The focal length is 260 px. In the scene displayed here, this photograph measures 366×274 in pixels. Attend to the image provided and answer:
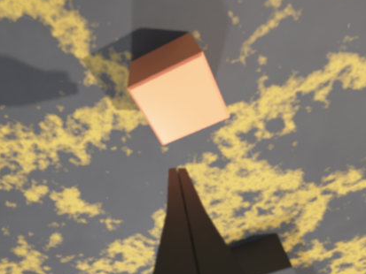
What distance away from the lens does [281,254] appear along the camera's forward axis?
26.8 cm

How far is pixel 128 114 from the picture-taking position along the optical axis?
0.596 feet

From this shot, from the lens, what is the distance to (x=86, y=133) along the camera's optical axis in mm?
186

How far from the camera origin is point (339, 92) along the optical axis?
19.3 cm

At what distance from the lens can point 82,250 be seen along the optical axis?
268 mm

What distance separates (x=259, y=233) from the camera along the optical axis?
0.921 ft

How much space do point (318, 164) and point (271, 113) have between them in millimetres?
72

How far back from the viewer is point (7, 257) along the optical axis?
0.261m

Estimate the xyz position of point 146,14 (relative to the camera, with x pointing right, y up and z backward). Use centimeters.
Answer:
(-2.2, 7.1, -14.4)

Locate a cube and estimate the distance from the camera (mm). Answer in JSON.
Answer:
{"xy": [176, 89], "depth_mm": 130}

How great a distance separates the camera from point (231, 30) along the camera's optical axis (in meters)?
0.157

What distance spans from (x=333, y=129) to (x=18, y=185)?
253mm

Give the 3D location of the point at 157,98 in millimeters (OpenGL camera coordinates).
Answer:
(-14, 20, -132)
